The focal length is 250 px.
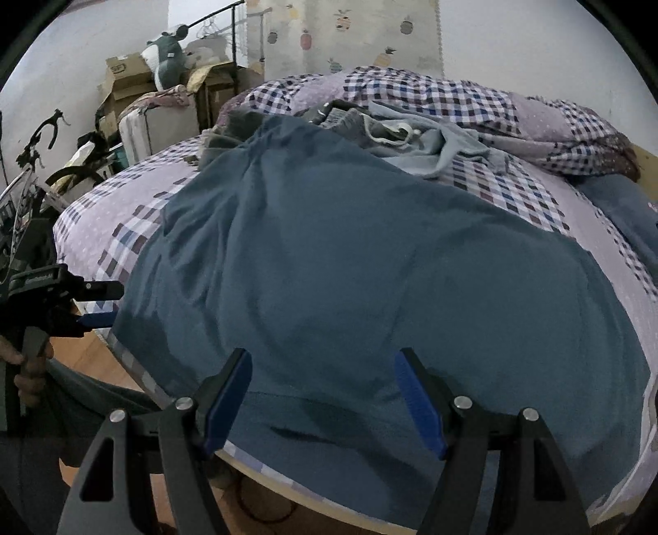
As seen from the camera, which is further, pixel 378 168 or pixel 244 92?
pixel 244 92

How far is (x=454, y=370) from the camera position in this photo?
0.131 m

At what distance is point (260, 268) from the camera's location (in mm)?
193

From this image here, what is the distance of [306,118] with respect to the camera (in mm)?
452

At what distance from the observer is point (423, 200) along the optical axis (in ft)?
0.717

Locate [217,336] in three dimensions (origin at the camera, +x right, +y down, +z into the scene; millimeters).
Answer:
(-76, 37, 167)

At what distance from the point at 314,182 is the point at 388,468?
0.261 metres

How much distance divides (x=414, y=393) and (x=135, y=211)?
16.43 inches

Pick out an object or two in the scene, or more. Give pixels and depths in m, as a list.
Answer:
- teal garment (350, 268): 0.182 m

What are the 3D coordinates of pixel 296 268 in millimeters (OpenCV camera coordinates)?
(-21, -12, 188)

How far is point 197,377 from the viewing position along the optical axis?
0.155 metres

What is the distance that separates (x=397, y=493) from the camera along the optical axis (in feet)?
0.325

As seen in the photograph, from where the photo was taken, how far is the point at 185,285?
19.5 cm

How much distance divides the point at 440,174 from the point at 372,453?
355mm

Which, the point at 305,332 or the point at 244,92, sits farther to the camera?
the point at 244,92

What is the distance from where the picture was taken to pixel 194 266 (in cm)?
20.4

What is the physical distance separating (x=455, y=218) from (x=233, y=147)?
33.6 cm

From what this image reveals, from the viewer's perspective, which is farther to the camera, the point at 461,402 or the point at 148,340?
the point at 148,340
